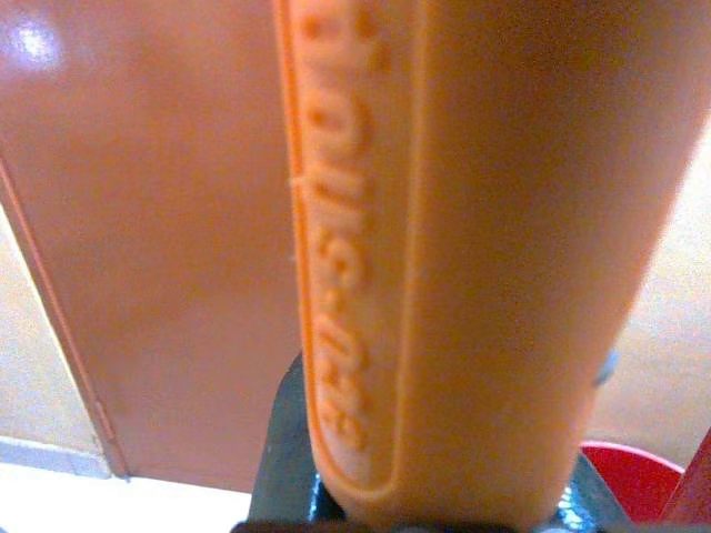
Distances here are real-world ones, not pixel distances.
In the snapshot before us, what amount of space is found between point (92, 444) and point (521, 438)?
1.218 meters

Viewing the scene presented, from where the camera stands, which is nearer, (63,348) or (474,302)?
(474,302)

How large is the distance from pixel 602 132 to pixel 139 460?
1.207m

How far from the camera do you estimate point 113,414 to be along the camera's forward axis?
0.963 m

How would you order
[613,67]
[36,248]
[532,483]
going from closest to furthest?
[613,67] → [532,483] → [36,248]

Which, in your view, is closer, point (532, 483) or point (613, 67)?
point (613, 67)

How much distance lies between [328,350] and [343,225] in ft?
0.060

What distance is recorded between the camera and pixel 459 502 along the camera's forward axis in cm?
6.0

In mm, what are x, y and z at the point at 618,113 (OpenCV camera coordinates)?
(23, -14, 40)

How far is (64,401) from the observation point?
965 millimetres

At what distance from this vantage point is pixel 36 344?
0.907 meters

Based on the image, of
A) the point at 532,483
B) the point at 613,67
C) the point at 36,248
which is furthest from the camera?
the point at 36,248

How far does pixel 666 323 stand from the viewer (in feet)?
1.999

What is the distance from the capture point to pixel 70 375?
92.7 centimetres

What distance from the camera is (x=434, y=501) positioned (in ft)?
0.199

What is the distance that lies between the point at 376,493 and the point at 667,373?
73.9 cm

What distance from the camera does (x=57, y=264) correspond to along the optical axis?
824 mm

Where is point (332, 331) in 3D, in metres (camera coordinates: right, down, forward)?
(-0.004, 0.008, 0.058)

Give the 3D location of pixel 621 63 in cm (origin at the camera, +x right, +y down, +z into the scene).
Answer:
(2.2, -1.7, 3.8)

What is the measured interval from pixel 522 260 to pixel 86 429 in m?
1.201

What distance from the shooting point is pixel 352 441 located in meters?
0.062

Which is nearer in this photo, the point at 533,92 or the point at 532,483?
the point at 533,92

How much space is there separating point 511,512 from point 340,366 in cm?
3.1
